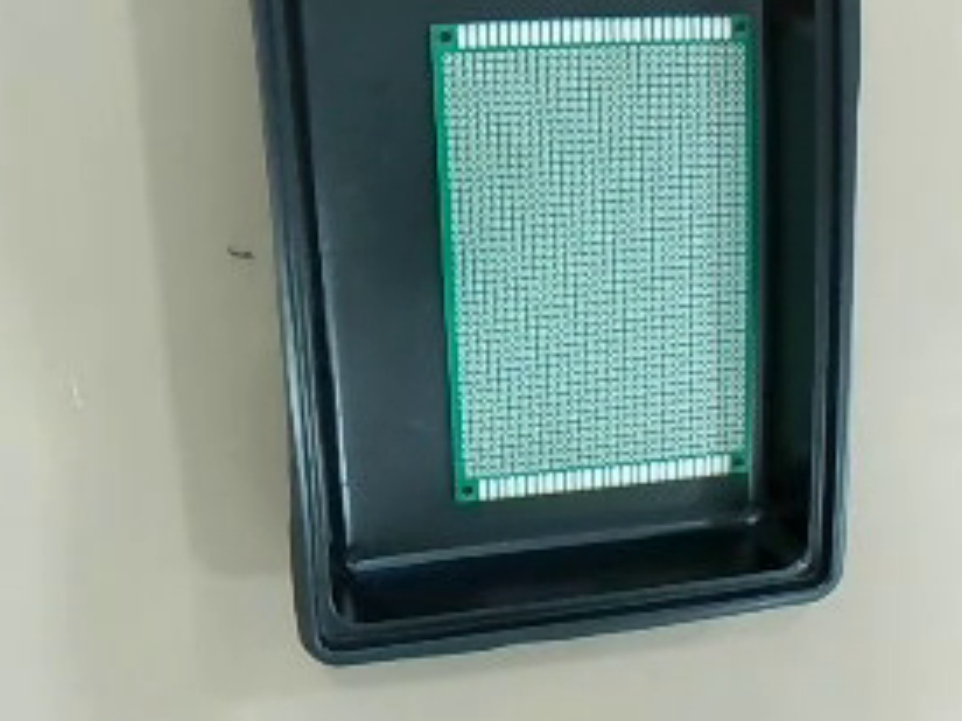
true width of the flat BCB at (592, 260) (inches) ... 3.1
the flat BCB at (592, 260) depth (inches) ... 12.1
